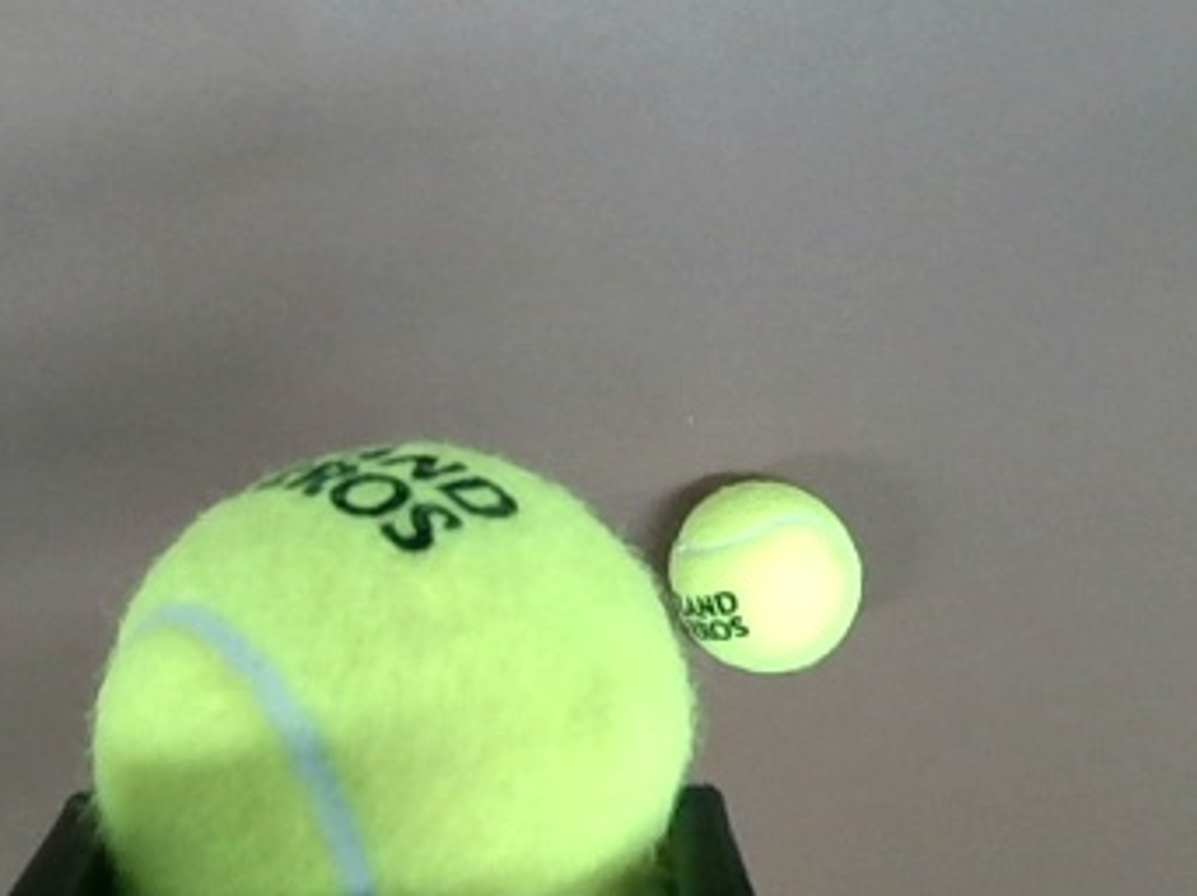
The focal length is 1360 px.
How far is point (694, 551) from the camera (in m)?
0.475
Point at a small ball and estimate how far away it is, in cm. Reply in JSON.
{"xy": [764, 575], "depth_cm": 45.7}
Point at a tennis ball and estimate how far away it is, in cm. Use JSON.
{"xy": [397, 754], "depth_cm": 12.7}
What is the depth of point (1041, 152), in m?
0.480
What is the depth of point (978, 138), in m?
0.479
